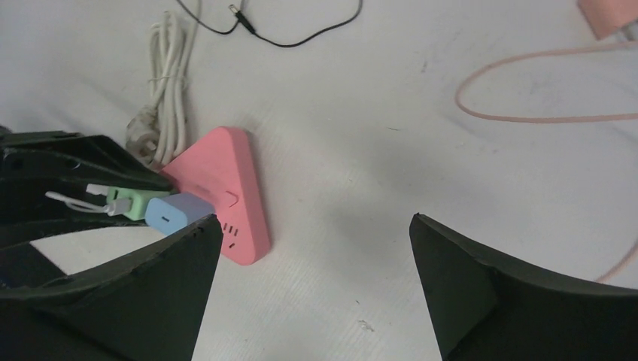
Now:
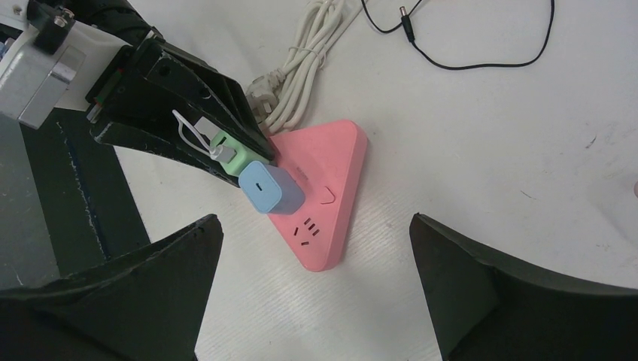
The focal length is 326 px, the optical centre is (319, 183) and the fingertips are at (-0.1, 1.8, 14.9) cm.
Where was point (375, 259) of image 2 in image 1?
[299, 233]
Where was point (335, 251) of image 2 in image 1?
[261, 240]
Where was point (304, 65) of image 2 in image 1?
[168, 92]
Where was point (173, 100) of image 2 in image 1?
[45, 183]
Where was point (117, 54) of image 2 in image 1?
out of view
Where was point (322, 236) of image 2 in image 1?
[242, 233]
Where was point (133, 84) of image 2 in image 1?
out of view
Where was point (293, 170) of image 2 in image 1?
[194, 189]
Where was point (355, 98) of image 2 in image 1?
[227, 102]
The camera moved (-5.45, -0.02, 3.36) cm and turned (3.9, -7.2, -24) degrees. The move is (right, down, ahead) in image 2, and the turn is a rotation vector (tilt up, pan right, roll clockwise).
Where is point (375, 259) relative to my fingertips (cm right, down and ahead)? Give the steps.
In image 1: (299, 233)
Lens distortion: small
With the camera's turn undone = (299, 233) rotated by (-3.9, 7.2, 24) degrees = (315, 251)
Parallax in x = 315 − 375 = -60 px
Pixels from centre = 315 − 319 = -4 px
Depth = (focal length × move right − pixels from centre × move ahead) / parallax = (326 × (-5.45) − (-4) × 3.36) / (-60) = (-1776.7 − (-13.44)) / (-60) = -1763.26 / (-60) = 29.4 cm
Right of the camera = (x − centre x) × depth / focal length = (375 − 319) × 29.4 / 326 = 5.1 cm
Down from the camera = (y − centre y) × depth / focal length = (259 − 183) × 29.4 / 326 = 6.9 cm
Offset = (right, down, depth) − fingertips = (5.1, 6.9, 29.4) − (-0.1, 1.8, 14.9) = (5.2, 5.1, 14.5) cm
Between the fingers? no
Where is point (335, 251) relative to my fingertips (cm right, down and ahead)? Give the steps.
In image 1: (261, 240)
Lens distortion: small
With the camera's turn undone = (261, 240) rotated by (-3.9, 7.2, 24) degrees = (278, 241)
Parallax in x = 278 − 335 = -57 px
Pixels from centre = 278 − 319 = -41 px
Depth = (focal length × move right − pixels from centre × move ahead) / parallax = (326 × (-5.45) − (-41) × 3.36) / (-57) = (-1776.7 − (-137.76)) / (-57) = -1638.94 / (-57) = 28.8 cm
Right of the camera = (x − centre x) × depth / focal length = (335 − 319) × 28.8 / 326 = 1.4 cm
Down from the camera = (y − centre y) × depth / focal length = (251 − 183) × 28.8 / 326 = 6.0 cm
Offset = (right, down, depth) − fingertips = (1.4, 6.0, 28.8) − (-0.1, 1.8, 14.9) = (1.5, 4.2, 13.9) cm
Between the fingers? no
